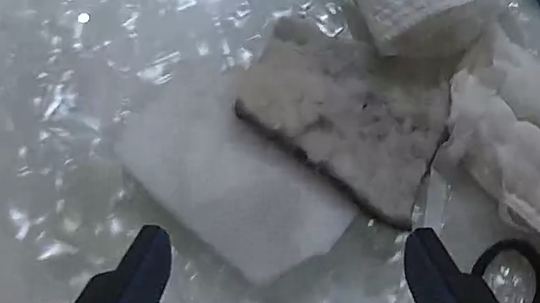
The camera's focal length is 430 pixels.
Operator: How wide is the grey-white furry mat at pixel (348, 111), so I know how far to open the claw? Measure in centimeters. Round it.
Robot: 10
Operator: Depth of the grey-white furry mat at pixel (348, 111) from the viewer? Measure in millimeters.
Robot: 190
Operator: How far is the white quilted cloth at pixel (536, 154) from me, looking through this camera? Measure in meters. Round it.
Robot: 0.18
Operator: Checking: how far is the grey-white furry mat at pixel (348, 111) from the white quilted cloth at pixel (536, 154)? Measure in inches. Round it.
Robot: 4
